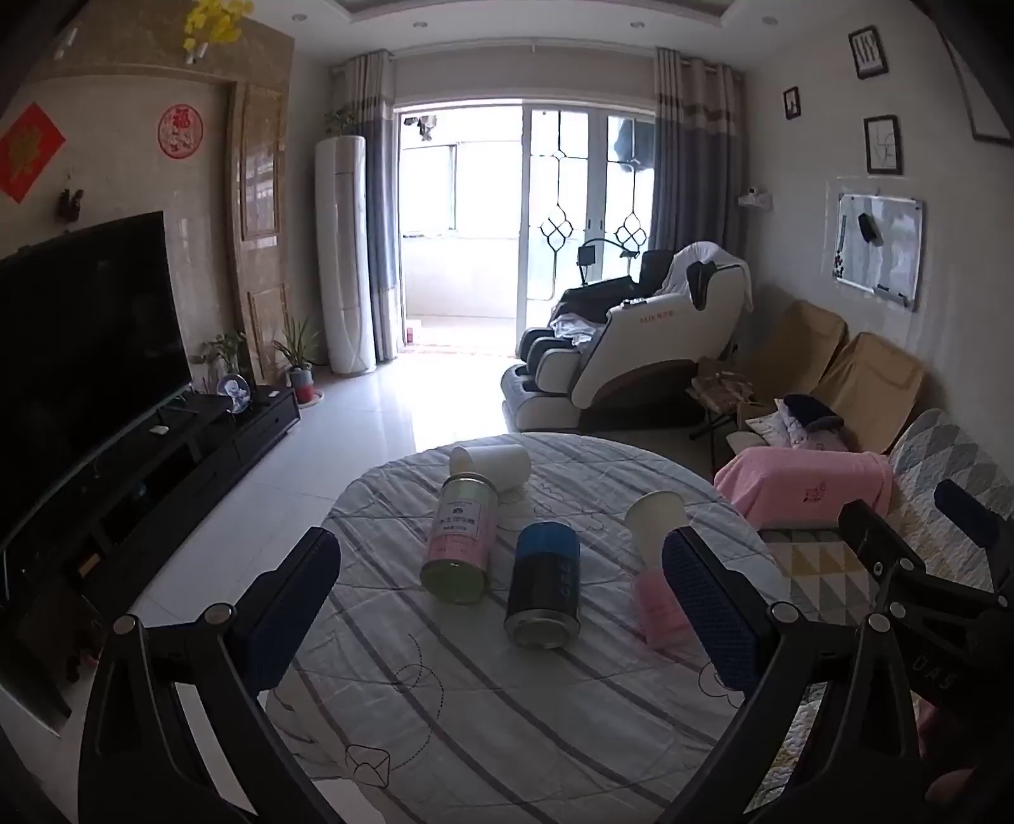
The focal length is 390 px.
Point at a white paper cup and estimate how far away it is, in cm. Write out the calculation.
Pixel: (505, 464)
Opposite edges: (449, 469), (530, 469)
Apparent span = 530 - 449 = 81 px
Actual span ≈ 10.3 cm
Depth = focal length * actual span / apparent span = 390 * 10.3 / 81 = 49.6 cm
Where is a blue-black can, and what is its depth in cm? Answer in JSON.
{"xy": [544, 599], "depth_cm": 29.1}
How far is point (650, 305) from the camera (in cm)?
169.8
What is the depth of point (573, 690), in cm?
26.4
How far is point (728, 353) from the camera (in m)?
2.239
